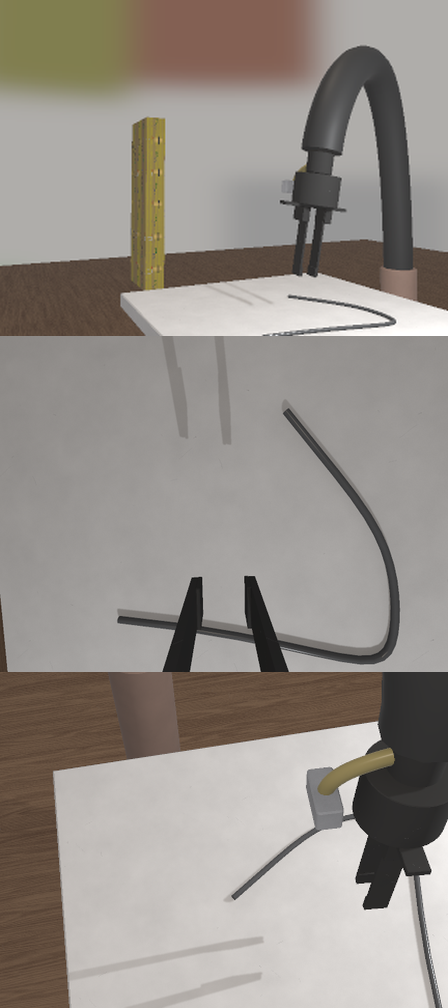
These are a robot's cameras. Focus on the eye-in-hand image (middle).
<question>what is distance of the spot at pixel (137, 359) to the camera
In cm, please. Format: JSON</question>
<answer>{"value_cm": 22.5}</answer>
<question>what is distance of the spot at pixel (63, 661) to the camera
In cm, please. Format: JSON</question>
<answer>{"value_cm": 24.5}</answer>
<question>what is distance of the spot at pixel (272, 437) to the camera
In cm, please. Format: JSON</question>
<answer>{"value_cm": 21.3}</answer>
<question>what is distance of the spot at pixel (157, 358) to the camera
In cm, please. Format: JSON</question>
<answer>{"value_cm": 22.3}</answer>
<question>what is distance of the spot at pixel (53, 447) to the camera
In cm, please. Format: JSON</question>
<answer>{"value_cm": 23.9}</answer>
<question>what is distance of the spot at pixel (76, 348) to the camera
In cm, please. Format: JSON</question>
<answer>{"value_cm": 23.2}</answer>
